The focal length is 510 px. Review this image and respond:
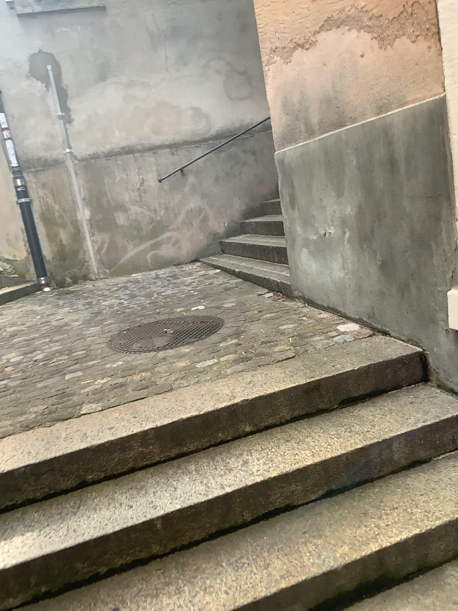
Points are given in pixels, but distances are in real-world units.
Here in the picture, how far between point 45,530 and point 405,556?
3.80 feet

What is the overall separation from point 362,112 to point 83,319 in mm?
2553

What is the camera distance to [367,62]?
2188 millimetres

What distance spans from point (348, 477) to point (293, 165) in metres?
1.86

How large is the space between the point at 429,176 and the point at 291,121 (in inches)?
45.9

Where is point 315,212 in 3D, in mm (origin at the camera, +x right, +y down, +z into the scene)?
(499, -495, 2916)

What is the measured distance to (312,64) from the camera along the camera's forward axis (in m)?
2.61

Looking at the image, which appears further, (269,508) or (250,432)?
(250,432)

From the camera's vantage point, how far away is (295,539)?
1.65 meters

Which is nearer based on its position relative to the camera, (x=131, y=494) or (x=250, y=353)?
(x=131, y=494)

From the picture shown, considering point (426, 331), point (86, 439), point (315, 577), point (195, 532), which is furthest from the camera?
point (426, 331)

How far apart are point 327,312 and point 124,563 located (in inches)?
72.5

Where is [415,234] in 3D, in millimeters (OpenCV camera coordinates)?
(784, -272, 2131)

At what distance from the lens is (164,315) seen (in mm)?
3613

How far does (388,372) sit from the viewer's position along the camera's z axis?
7.28 feet

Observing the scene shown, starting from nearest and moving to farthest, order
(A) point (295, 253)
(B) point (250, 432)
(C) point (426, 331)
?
(B) point (250, 432)
(C) point (426, 331)
(A) point (295, 253)

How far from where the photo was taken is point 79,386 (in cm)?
246

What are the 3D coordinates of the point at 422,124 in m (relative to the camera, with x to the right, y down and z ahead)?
(0.74, -0.67, 1.94)

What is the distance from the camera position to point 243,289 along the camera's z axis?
4.01 meters

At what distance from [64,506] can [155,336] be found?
1.43 m

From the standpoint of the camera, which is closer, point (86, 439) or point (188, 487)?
point (188, 487)

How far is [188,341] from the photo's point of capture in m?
2.89

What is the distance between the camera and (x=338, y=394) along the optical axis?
2164mm
